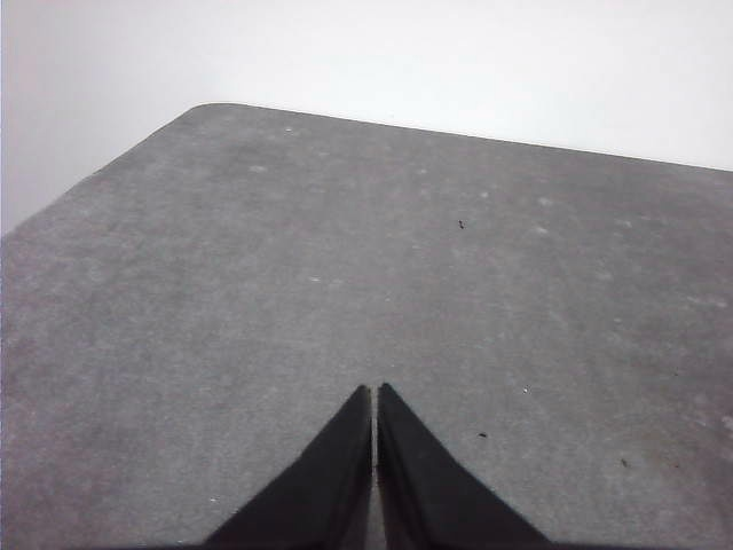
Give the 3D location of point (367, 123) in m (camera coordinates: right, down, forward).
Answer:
(-0.011, -0.207, 0.706)

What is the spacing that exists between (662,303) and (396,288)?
205 millimetres

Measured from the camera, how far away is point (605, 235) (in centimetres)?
48.8

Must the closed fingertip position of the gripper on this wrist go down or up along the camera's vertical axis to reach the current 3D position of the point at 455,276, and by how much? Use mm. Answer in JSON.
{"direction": "up", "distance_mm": 29}

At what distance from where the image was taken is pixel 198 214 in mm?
436

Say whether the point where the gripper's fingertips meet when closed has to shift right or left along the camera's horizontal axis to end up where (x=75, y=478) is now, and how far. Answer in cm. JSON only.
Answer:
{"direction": "left", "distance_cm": 12.9}

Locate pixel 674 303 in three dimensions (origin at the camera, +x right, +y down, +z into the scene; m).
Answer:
(0.229, 0.021, 0.400)

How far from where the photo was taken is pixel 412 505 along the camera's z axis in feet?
0.248

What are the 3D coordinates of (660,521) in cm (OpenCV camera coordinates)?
(12.9, 11.2, 23.7)

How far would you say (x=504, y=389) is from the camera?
11.76 inches

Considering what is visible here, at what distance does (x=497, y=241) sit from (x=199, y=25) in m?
0.477

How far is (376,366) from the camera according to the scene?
303mm

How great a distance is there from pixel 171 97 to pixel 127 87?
0.191 feet

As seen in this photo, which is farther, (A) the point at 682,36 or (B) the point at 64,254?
(A) the point at 682,36

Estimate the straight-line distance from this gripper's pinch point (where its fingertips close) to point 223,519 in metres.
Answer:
0.132

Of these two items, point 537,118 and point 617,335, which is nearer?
point 617,335

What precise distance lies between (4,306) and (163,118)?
480 mm

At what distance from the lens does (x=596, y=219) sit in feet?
1.697

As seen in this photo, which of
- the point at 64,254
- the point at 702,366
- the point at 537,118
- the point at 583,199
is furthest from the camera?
the point at 537,118

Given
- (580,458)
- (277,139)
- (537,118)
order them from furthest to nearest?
(537,118) → (277,139) → (580,458)

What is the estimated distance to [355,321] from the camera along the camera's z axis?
1.106 feet

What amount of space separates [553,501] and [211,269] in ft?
0.853

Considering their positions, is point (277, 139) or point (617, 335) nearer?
point (617, 335)

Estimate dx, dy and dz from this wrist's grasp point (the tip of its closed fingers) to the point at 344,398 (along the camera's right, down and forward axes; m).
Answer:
(-0.018, 0.036, 0.156)

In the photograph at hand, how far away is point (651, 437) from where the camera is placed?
0.920 feet

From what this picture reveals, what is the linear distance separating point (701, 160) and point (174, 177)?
662mm

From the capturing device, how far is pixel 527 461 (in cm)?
25.8
